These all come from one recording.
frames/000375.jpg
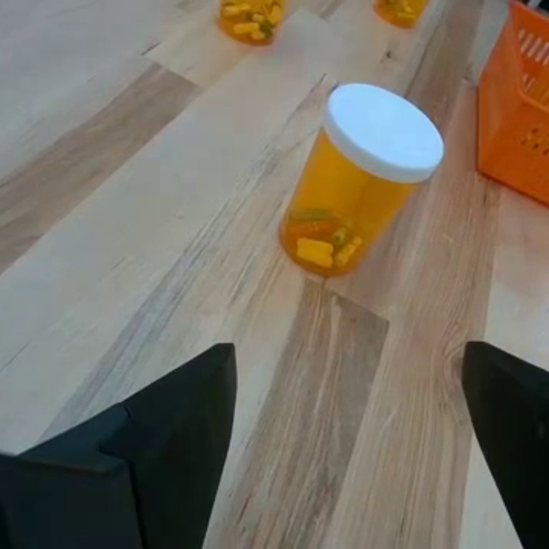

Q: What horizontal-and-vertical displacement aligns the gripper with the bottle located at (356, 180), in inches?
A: right: 0.2; up: 1.2
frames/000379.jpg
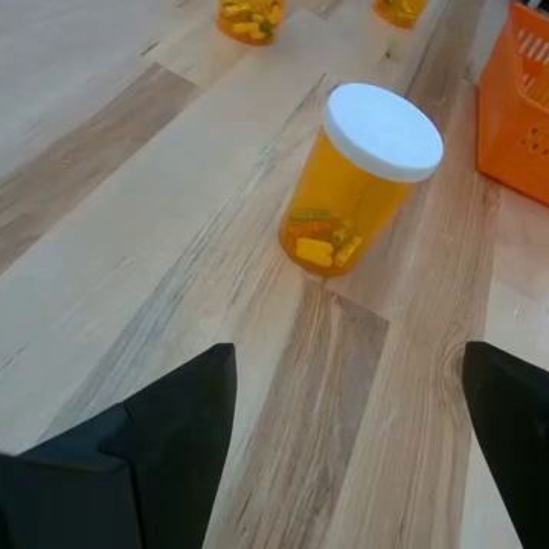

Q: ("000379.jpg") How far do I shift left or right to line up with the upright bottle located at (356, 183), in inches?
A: right: 0.2
